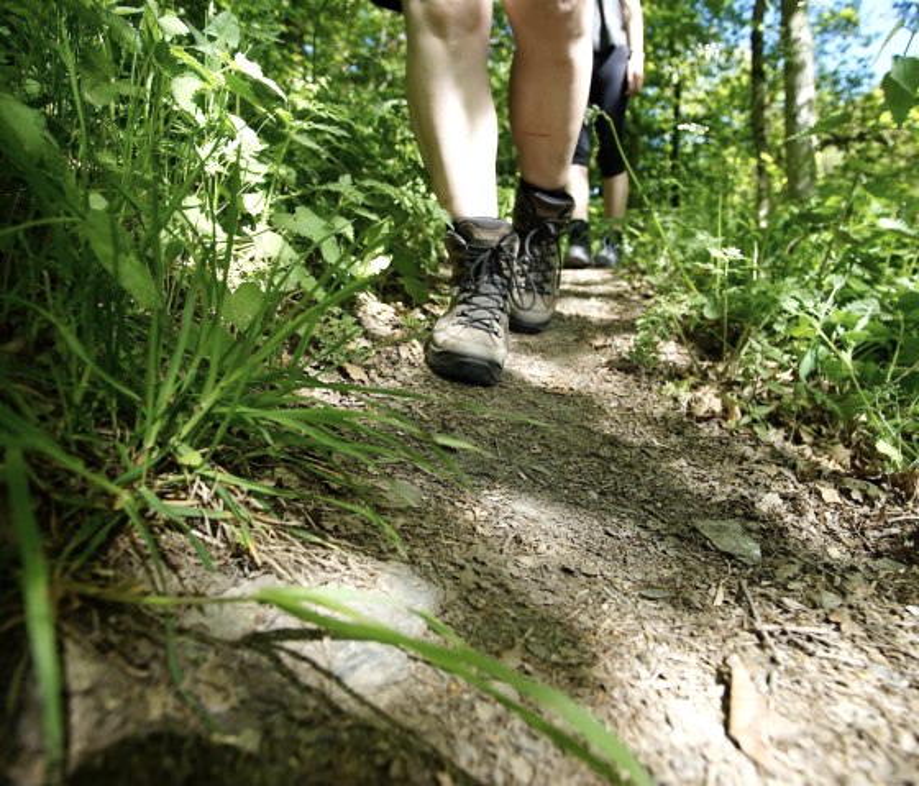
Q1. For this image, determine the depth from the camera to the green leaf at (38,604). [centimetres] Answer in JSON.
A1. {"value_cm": 42.4}

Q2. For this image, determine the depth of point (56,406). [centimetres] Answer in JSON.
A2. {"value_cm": 55.4}

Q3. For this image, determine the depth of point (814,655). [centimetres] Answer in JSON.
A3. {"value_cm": 60.2}

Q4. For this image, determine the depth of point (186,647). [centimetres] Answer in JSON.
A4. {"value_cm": 49.9}

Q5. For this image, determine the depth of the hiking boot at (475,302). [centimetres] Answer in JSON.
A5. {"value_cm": 95.1}

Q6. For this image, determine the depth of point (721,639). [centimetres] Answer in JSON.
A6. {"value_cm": 60.8}

